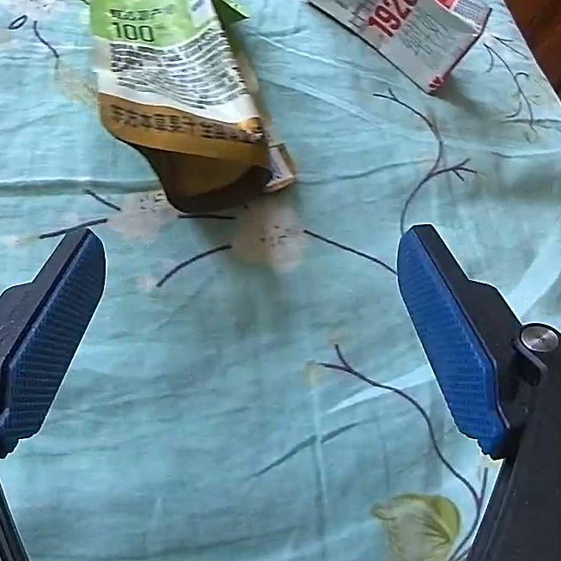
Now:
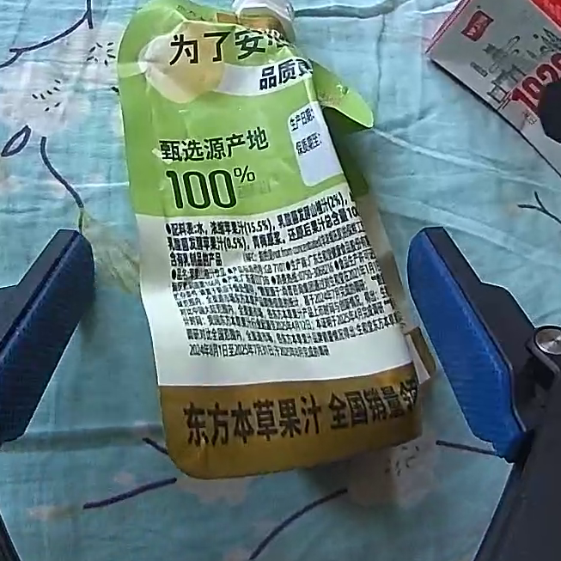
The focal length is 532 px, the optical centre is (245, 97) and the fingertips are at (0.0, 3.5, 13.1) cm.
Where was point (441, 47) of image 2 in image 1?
out of view
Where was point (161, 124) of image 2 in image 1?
[112, 2]
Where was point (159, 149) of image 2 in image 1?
[109, 12]
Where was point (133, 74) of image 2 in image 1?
out of view
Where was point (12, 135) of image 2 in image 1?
[15, 19]
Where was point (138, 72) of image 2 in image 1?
out of view
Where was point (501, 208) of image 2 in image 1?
[357, 93]
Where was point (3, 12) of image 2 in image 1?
out of view
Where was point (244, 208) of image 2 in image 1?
[158, 42]
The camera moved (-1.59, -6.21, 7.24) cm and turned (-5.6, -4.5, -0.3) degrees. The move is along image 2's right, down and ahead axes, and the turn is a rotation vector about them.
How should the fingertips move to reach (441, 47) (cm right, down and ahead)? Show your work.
In image 1: out of view, so can't triangulate
Depth: about 18.3 cm
Right of the camera: about 7.1 cm
Down from the camera: about -1.8 cm
Offset = (right, down, depth) - fingertips = (7.1, -1.8, 18.3) - (0.0, 3.5, 13.1) = (7.1, -5.3, 5.2) cm
Between the fingers? no
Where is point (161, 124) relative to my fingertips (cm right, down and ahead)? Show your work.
In image 1: (112, 2)
Lens distortion: small
Without the rotation = (112, 2) rotated by (5.6, 4.5, 0.3) degrees = (154, -51)
Shift in y = -51 - 124 = -175 px
Pixels from centre = -51 - 97 = -148 px
Depth = (focal length * move down - pixels from centre * move ahead) / shift = (532 * (-6.21) - (-148) * 7.24) / (-175) = (-3303.72 - (-1071.52)) / (-175) = -2232.2 / (-175) = 12.8 cm
Right of the camera = (x - centre x) * depth / focal length = (161 - 245) * 12.8 / 532 = -2.0 cm
Down from the camera = (y - centre y) * depth / focal length = (124 - 97) * 12.8 / 532 = 0.6 cm
Offset = (right, down, depth) - fingertips = (-2.0, 0.6, 12.8) - (0.0, 3.5, 13.1) = (-2.0, -2.9, -0.3) cm
Between the fingers? no
